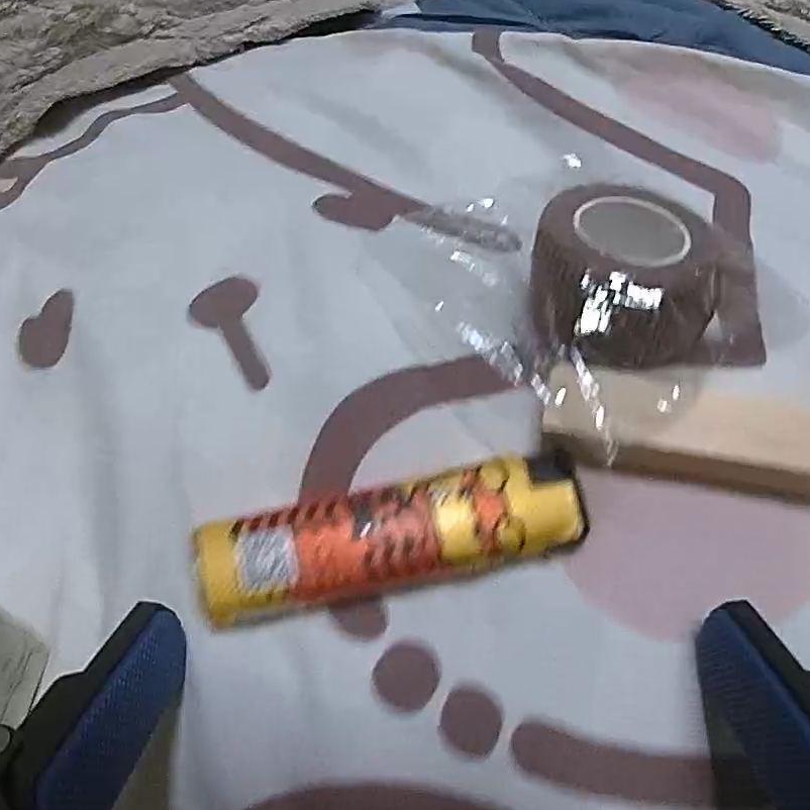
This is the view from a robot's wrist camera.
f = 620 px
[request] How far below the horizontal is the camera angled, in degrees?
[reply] approximately 57°
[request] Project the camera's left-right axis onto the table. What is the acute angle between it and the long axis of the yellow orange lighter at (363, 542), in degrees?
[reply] approximately 13°
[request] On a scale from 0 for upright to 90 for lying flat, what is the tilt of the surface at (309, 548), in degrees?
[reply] approximately 81°
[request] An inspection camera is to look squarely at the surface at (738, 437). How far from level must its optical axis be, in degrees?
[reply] approximately 84°
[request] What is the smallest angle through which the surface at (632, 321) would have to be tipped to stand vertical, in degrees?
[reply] approximately 38°
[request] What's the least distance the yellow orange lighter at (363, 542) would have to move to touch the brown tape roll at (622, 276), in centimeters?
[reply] approximately 2.5 cm
